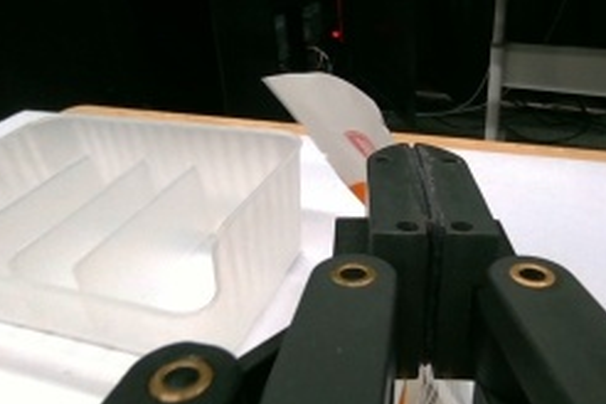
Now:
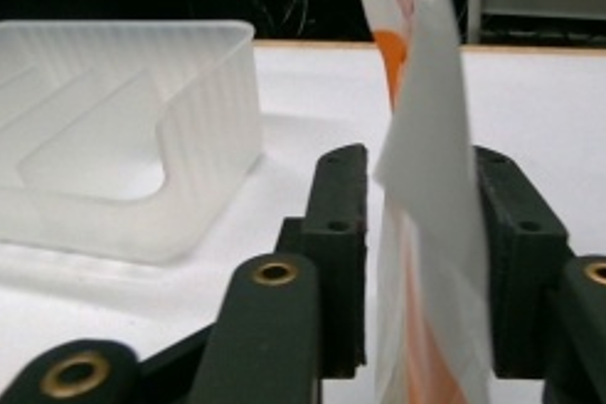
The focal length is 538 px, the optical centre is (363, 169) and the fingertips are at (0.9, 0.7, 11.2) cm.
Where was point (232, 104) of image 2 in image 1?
[279, 213]
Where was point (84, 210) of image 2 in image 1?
[136, 316]
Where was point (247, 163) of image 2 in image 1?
[287, 265]
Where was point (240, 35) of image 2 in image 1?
[290, 145]
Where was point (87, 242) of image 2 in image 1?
[133, 343]
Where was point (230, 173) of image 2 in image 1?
[271, 278]
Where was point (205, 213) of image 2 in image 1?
[248, 317]
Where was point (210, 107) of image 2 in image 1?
[260, 223]
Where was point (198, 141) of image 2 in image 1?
[247, 257]
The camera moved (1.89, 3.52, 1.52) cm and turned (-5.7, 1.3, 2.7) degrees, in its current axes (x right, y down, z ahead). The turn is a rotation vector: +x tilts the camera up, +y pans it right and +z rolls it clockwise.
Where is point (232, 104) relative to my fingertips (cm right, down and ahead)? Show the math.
Match in image 1: (279, 213)
Lens distortion: small
Without the rotation = (279, 213) rotated by (5.7, -1.3, -2.7) degrees = (268, 164)
Disparity in y = 164 - 104 = 60 px
Pixels from centre = 164 - 169 = -5 px
Depth = (focal length · move down - pixels from centre · move ahead) / disparity = (538 · 3.52 - (-5) · 1.52) / 60 = (1893.76 - (-7.6)) / 60 = 1901.36 / 60 = 31.7 cm
Right of the camera = (x - centre x) · depth / focal length = (232 - 363) · 31.7 / 538 = -7.7 cm
Down from the camera = (y - centre y) · depth / focal length = (104 - 169) · 31.7 / 538 = -3.8 cm
From the fingertips = (right, down, depth) - fingertips = (-7.7, -3.8, 31.7) - (0.9, 0.7, 11.2) = (-8.6, -4.5, 20.5) cm
Is that point where the fingertips would close? no
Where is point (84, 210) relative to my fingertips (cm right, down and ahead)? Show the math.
Match in image 1: (136, 316)
Lens distortion: small
Without the rotation = (136, 316) rotated by (5.7, -1.3, -2.7) degrees = (133, 272)
Disparity in y = 272 - 210 = 62 px
Pixels from centre = 272 - 169 = 103 px
Depth = (focal length · move down - pixels from centre · move ahead) / disparity = (538 · 3.52 - 103 · 1.52) / 62 = (1893.76 - 156.56) / 62 = 1737.2 / 62 = 28.0 cm
Right of the camera ≈ -14.7 cm
Down from the camera ≈ 2.2 cm
From the fingertips = (right, down, depth) - fingertips = (-14.7, 2.2, 28.0) - (0.9, 0.7, 11.2) = (-15.6, 1.5, 16.8) cm
Is that point where the fingertips would close? no
